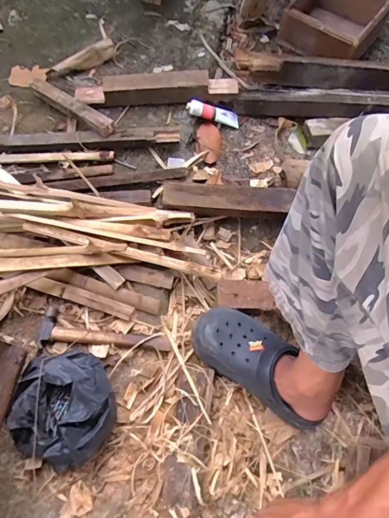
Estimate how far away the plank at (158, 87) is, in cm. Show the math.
Edge pixels: (78, 92), (238, 84)
Real size across the line of sight ≈ 39.4 cm
Size in the image = √((238 - 78)² + (92 - 84)²) = 160 px
Focal length ≈ 380 px
Distance from the camera = focal length × real size / size in the image = 380 × 39.4 / 160 = 93.6 cm
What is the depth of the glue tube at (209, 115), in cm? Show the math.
Edge pixels: (186, 105), (238, 120)
Real size across the line of sight ≈ 13.5 cm
Size in the image = √((238 - 186)² + (120 - 105)²) = 54 px
Distance from the camera = focal length × real size / size in the image = 380 × 13.5 / 54 = 95.0 cm
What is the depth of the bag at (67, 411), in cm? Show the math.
Edge pixels: (61, 354), (61, 473)
Real size across the line of sight ≈ 19.5 cm
Size in the image = 473 - 354 = 119 px
Distance from the camera = focal length × real size / size in the image = 380 × 19.5 / 119 = 62.3 cm
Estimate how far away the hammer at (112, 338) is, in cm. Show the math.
Edge pixels: (38, 331), (169, 341)
Real size across the line of sight ≈ 24.3 cm
Size in the image = √((169 - 38)² + (341 - 331)²) = 131 px
Distance from the camera = focal length × real size / size in the image = 380 × 24.3 / 131 = 70.5 cm
